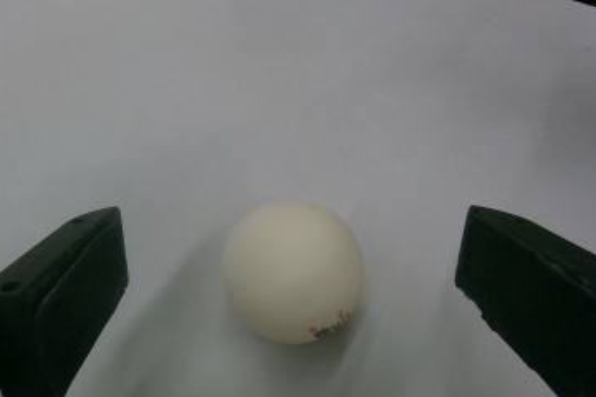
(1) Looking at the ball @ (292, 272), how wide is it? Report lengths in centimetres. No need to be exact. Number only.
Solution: 4
